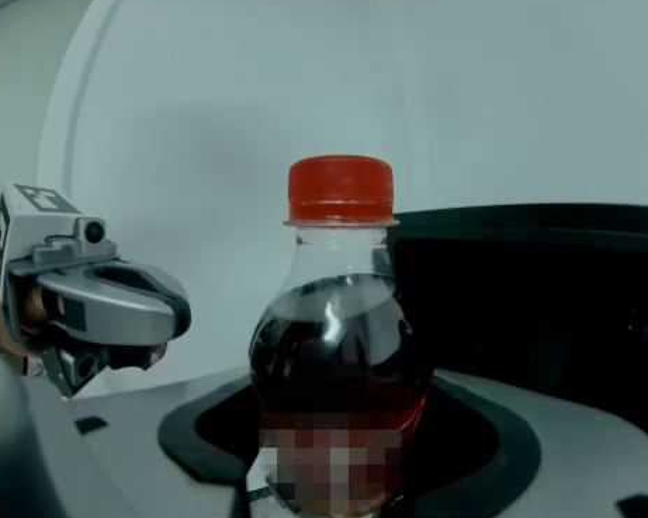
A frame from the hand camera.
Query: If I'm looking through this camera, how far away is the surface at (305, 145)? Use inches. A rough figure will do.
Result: 22
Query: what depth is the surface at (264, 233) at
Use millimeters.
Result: 549
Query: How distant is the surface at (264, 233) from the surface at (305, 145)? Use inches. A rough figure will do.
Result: 11
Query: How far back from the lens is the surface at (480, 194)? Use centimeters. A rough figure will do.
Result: 47
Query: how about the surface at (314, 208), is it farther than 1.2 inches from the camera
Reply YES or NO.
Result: YES.
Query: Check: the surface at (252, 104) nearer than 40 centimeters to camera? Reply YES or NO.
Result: NO.
